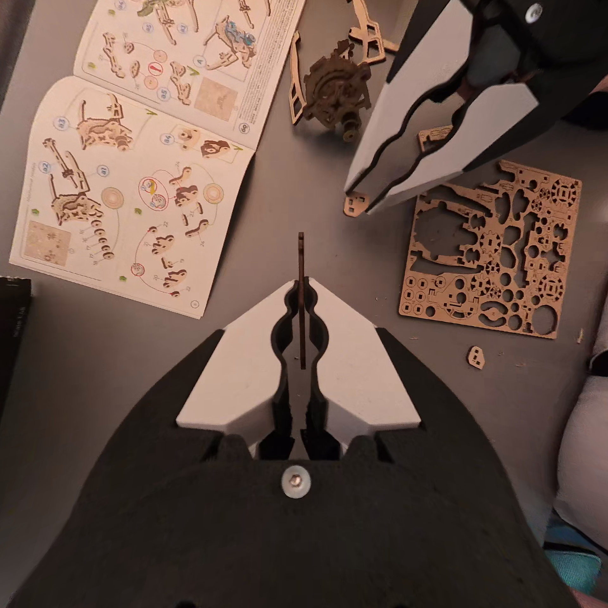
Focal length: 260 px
Which lies at a shorter distance from the camera: the spot at pixel (435, 418) or the spot at pixel (589, 227)? Answer in a sentence. The spot at pixel (435, 418) is nearer the lens.
Does the spot at pixel (41, 93) fall at a range of less than 39 cm from the camera? Yes
Work out how far the spot at pixel (384, 90) is from the camera's viewpoint. Tell me briefly. Maybe 14.9 cm.
how far away is the spot at pixel (582, 552) from the camera in this shot
Tell me briefly. About 41.7 cm.
Let me check the distance from the spot at pixel (384, 90) to the spot at pixel (582, 552). Answer in a sentence. It comes to 72.1 cm.
